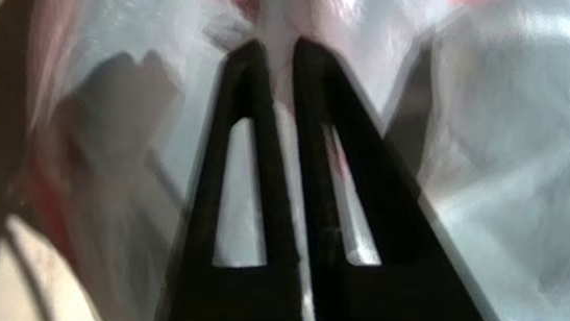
- pixel (493,137) range from camera (cm): 25.3
- measured distance pixel (2,195) to pixel (493,137) (cm): 34.4
- pixel (2,195) observed depth (cm): 46.2
- farther from camera (pixel (30,247) vs pixel (482,164)): pixel (30,247)
- pixel (548,98) distance from pixel (482,164) (cm): 3.2
- pixel (1,270) camera depth (cm): 46.7
- direct distance pixel (1,270)–pixel (30,247) (cm): 2.5
- depth reading for pixel (31,266) (cm): 47.6
